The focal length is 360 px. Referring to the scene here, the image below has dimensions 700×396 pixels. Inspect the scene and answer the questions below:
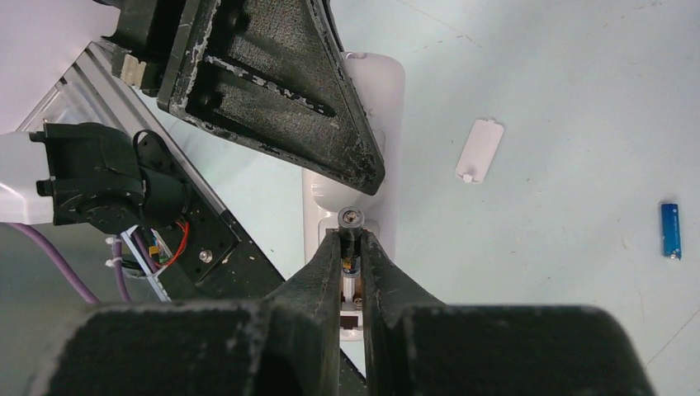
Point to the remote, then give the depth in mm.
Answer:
[389, 124], 148 mm

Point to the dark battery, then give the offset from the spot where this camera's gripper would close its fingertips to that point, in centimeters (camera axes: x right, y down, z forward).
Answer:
[350, 221], offset (-0.1, -0.8, -0.3)

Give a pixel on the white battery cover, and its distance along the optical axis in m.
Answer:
(479, 151), 0.335 m

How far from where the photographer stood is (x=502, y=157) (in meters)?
0.329

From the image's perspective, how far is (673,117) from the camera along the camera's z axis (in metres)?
0.295

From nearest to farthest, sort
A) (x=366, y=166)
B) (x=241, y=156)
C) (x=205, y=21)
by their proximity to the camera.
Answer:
(x=205, y=21) → (x=366, y=166) → (x=241, y=156)

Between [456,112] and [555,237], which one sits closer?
[555,237]

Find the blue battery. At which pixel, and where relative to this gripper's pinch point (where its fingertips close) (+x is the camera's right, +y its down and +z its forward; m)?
(670,230), offset (0.250, 0.007, 0.126)

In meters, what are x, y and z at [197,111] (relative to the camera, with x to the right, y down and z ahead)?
(-0.055, -0.031, 0.125)

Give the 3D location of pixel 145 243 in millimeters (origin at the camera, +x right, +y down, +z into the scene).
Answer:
(-257, 55, 437)

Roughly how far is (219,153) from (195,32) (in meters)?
0.331

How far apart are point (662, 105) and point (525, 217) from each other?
14.6 cm

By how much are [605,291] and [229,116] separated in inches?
12.37

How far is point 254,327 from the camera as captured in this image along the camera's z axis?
0.033 metres

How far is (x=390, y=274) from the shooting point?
0.319 ft

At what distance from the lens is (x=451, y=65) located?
0.359 m

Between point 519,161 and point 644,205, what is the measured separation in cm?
10.2

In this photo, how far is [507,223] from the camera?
0.318m

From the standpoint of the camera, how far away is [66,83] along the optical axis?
0.530 metres

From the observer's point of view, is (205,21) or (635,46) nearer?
(205,21)

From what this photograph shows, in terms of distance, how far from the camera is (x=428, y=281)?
32.9 cm
